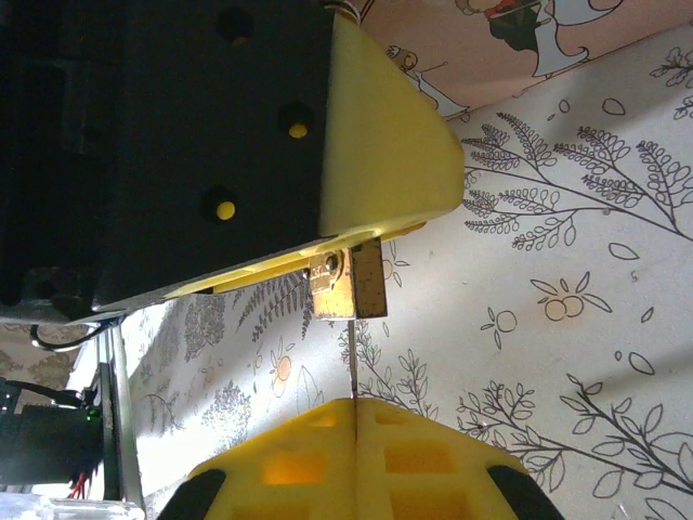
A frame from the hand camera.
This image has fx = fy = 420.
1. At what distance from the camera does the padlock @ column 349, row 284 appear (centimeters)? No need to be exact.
About 9 centimeters.
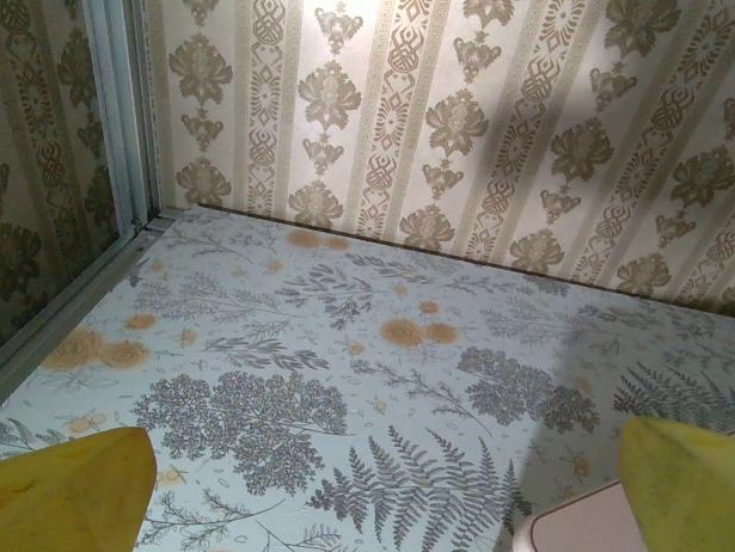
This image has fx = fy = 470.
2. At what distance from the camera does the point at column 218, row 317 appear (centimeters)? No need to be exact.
About 43 centimeters.
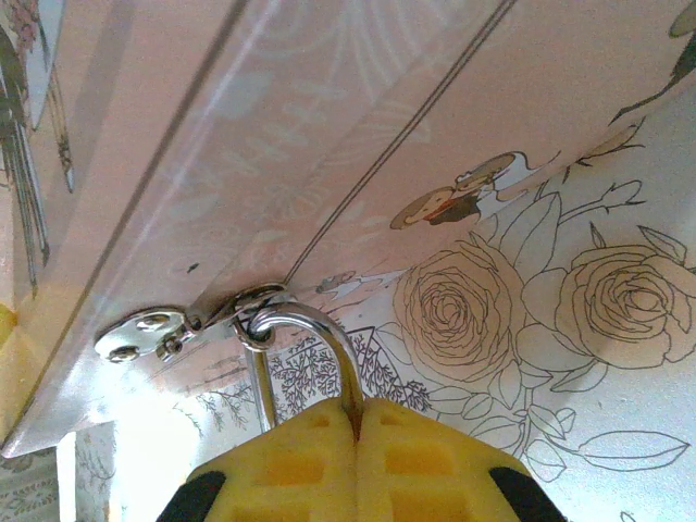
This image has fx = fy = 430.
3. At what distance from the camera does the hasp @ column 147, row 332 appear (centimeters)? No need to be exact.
About 8 centimeters.
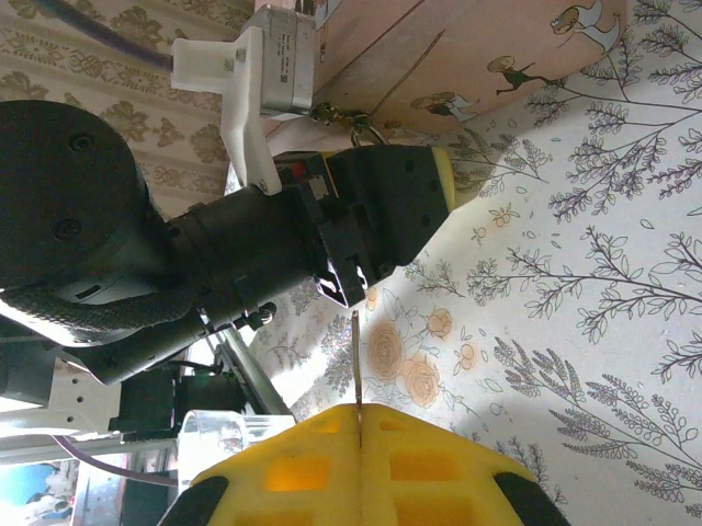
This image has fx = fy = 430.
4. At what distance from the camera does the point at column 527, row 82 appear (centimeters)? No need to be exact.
About 20 centimeters.
